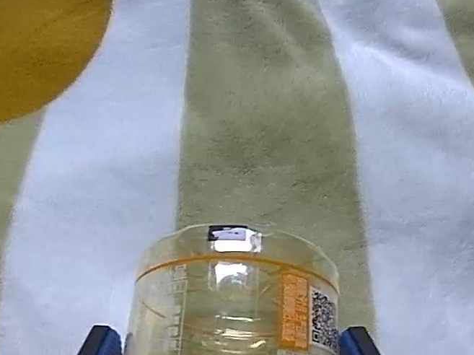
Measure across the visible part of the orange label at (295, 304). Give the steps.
Actual size ≈ 1.8 cm
Endpoints: (294, 348), (296, 273)
Apparent size = √((296 - 294)² + (348 - 273)²) = 75 px
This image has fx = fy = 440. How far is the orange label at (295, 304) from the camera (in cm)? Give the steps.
Distance from the camera = focal length × actual size / apparent size = 440 × 1.8 / 75 = 10.6 cm
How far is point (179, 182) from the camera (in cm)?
17.1
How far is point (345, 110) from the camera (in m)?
0.180
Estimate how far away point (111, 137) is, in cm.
17.9
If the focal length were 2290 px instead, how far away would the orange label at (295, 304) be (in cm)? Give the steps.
Distance from the camera = focal length × actual size / apparent size = 2290 × 1.8 / 75 = 55.0 cm
